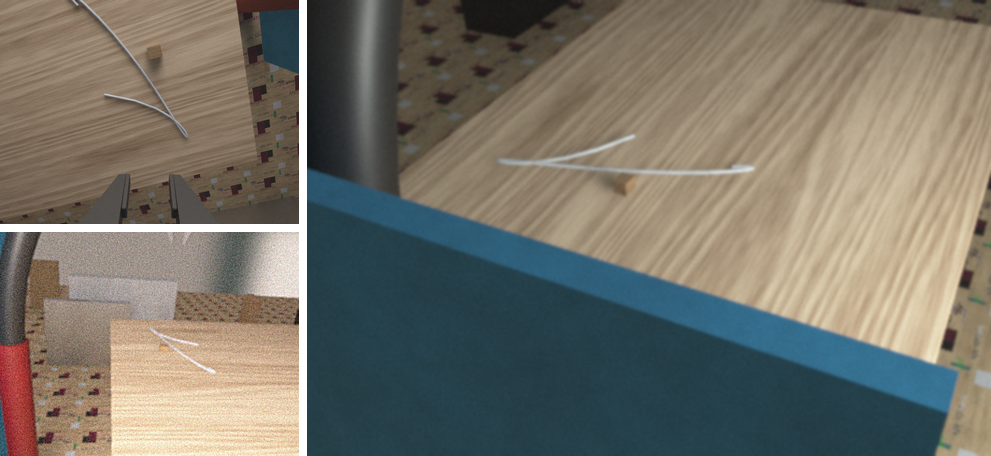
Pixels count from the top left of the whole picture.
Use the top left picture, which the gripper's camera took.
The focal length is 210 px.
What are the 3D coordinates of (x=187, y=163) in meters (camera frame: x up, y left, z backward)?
(-0.120, -0.090, -0.489)

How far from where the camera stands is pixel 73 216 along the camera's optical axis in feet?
5.277

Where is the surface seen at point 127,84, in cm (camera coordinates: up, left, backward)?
(5.4, 4.3, -41.4)

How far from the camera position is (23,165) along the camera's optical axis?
19.71 inches

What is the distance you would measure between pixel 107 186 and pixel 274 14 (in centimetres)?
95.2

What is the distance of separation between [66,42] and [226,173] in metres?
1.347

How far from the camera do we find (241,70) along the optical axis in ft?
1.305

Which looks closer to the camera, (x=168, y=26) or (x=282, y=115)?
(x=168, y=26)

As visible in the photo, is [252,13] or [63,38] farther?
[252,13]

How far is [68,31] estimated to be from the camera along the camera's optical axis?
37.5 centimetres

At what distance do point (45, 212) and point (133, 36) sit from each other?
1708mm

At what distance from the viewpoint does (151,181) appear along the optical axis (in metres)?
0.514

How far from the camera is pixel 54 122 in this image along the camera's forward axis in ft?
1.481

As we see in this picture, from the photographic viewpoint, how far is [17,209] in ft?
1.843

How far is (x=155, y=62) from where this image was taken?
0.395m

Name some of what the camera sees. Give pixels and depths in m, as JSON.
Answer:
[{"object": "block", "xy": [154, 51], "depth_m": 0.368}]

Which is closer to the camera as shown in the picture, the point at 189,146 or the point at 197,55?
the point at 197,55

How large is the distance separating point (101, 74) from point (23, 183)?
0.361 m
